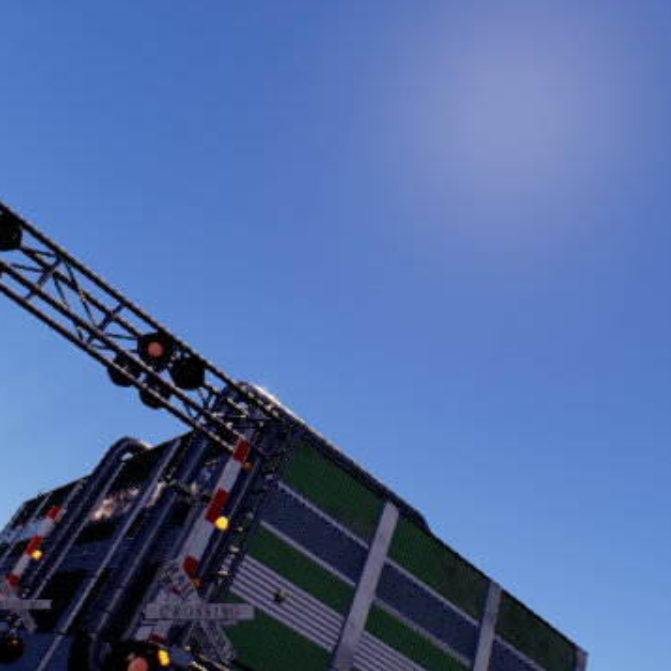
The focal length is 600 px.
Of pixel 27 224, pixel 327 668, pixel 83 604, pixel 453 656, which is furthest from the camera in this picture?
pixel 453 656

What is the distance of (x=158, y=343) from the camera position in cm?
1192

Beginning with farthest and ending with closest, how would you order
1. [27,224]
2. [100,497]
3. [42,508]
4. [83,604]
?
[42,508], [100,497], [83,604], [27,224]

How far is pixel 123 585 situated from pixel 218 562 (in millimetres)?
10832

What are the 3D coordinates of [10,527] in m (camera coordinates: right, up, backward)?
(-28.27, -16.92, -53.60)

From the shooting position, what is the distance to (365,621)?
26.1m

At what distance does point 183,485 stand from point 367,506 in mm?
9813

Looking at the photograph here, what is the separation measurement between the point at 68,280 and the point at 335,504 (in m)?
17.9

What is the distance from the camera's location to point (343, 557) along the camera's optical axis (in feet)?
87.0

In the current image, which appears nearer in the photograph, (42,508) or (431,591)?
(431,591)

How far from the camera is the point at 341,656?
24.6m

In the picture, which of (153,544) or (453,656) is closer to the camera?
(153,544)

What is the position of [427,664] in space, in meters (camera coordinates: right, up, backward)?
(4.24, -15.07, -27.41)

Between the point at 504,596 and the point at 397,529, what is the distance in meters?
8.25

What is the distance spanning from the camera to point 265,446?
13.2 m

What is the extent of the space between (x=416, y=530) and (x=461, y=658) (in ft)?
20.6

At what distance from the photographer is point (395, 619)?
2709cm

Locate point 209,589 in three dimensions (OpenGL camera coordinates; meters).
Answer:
(-2.14, -4.39, -10.43)

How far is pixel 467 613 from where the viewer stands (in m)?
29.9

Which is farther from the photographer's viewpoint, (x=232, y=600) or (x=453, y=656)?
(x=453, y=656)

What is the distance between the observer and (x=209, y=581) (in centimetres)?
1050

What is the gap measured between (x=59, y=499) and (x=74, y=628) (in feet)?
73.9

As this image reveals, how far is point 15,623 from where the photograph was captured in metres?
31.8
